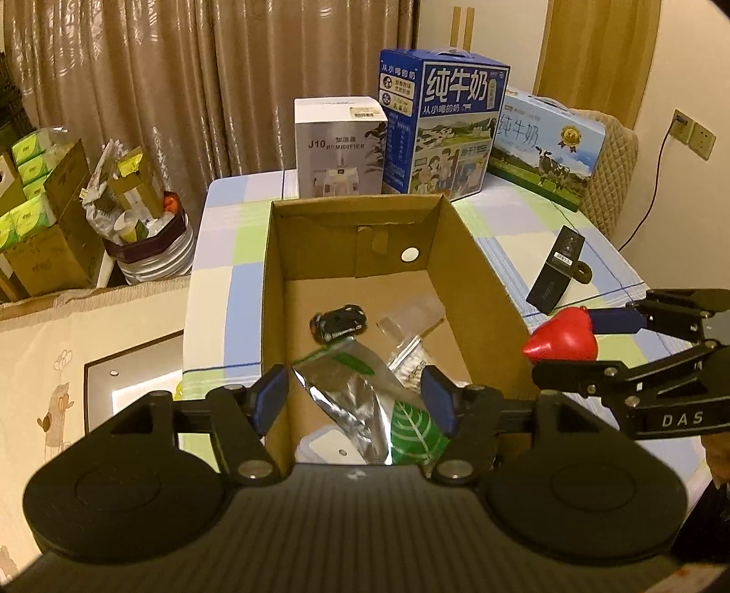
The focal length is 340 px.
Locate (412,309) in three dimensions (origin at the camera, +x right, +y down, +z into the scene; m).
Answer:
(0.072, 0.028, 0.431)

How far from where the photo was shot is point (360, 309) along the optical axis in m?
0.423

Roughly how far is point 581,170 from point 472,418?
0.734m

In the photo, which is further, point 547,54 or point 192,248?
point 192,248

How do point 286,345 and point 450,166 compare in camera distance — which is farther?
point 450,166

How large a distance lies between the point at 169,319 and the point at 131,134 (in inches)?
42.20

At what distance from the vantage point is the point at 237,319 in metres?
0.417

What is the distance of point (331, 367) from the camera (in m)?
0.348

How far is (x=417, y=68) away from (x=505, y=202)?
1.208 ft

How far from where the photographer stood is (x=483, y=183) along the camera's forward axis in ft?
2.299

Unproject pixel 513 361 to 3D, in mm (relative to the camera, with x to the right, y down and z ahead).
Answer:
(142, 66, 278)

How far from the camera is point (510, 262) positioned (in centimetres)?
52.0

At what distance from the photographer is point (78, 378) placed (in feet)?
1.955

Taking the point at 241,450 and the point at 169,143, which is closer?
the point at 241,450

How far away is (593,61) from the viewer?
58.9 cm

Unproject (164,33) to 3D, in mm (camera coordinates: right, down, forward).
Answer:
(-781, -1036, 922)

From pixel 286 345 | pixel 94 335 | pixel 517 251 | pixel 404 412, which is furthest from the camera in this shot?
pixel 94 335

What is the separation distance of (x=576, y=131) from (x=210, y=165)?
1.457m

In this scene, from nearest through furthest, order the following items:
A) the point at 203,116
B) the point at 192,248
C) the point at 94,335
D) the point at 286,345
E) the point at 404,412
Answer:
1. the point at 404,412
2. the point at 286,345
3. the point at 94,335
4. the point at 192,248
5. the point at 203,116

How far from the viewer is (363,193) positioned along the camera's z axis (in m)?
0.534

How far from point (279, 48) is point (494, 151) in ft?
3.344

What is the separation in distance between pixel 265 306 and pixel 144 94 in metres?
1.419

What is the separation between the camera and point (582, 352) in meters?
0.157
